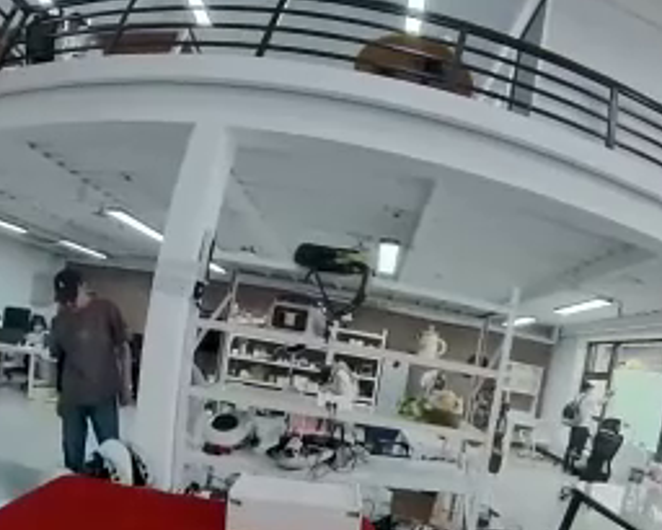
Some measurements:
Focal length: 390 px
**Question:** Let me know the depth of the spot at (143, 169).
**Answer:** 418 centimetres

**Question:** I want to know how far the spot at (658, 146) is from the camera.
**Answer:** 265 centimetres

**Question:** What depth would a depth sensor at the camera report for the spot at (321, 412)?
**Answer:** 225 centimetres

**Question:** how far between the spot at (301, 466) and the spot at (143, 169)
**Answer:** 341 centimetres

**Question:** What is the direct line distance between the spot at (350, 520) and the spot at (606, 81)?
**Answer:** 366 centimetres

